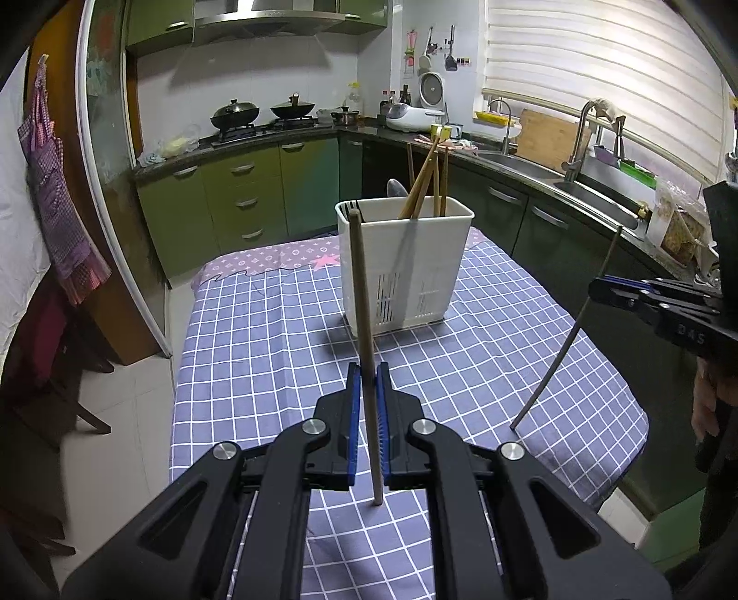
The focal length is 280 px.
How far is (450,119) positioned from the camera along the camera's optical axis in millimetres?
1462

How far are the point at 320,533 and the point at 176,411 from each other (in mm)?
211

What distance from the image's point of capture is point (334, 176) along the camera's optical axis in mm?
1786

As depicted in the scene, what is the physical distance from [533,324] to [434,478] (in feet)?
1.32

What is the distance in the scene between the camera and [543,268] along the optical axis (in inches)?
32.35

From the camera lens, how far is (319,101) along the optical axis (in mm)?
1851

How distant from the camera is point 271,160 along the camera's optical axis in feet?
4.88

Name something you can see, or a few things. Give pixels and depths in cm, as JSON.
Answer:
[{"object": "white slotted utensil holder", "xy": [406, 263], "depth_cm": 30.1}, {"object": "tabletop", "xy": [258, 333], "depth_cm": 36.4}, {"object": "brown chopstick", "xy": [362, 314], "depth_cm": 11.5}]

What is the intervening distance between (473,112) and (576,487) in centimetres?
178.7

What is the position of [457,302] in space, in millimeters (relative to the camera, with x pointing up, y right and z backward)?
(1, 138, -415)

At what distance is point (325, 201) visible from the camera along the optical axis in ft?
6.17

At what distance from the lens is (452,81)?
1319 mm

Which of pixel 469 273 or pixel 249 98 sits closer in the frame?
pixel 469 273

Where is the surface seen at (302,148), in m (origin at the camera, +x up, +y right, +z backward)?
(0.948, -0.392, -1.543)

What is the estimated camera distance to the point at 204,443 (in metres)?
0.24

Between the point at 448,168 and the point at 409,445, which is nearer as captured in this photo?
the point at 409,445

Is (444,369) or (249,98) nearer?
(444,369)

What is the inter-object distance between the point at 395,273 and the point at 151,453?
122.3cm
